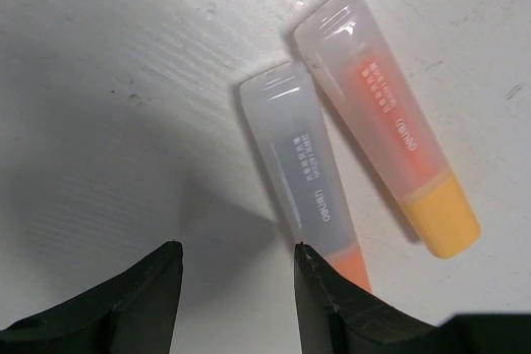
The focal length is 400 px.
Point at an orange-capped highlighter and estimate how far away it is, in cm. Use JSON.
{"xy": [341, 41], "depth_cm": 11.9}
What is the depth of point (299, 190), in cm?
14.0
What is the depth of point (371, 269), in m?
0.189
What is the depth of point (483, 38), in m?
0.140
